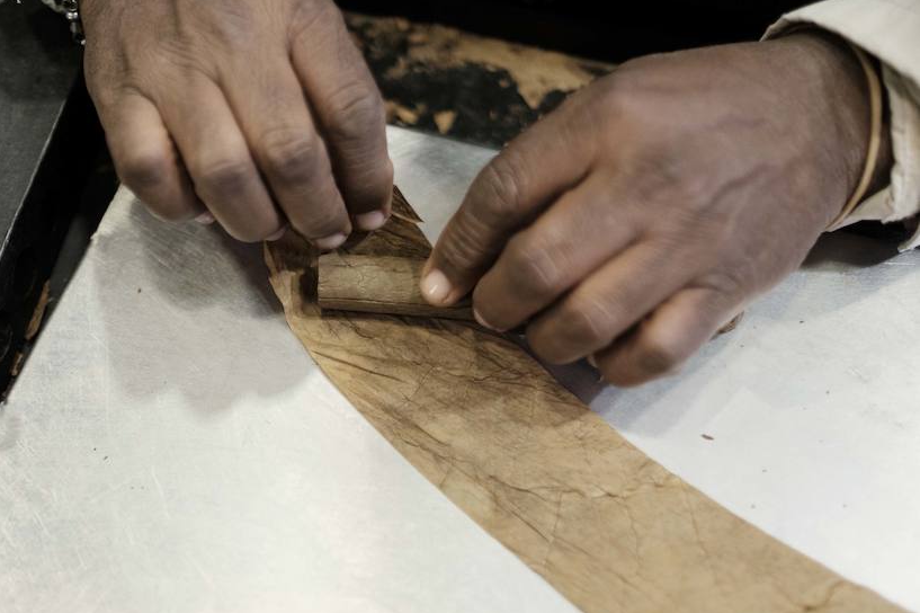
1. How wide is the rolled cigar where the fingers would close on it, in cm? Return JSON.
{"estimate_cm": 2.0}
